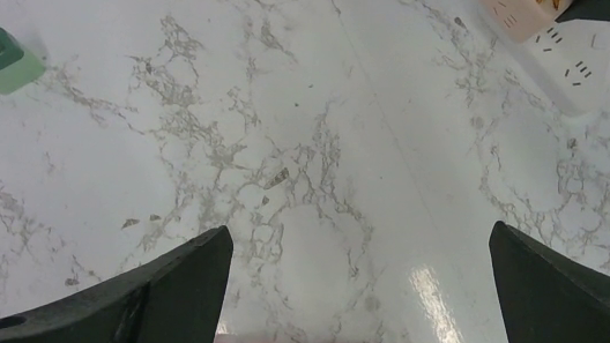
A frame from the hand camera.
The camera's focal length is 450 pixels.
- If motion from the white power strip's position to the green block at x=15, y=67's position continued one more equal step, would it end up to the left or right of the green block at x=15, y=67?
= left
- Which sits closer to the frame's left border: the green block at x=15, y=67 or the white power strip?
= the green block
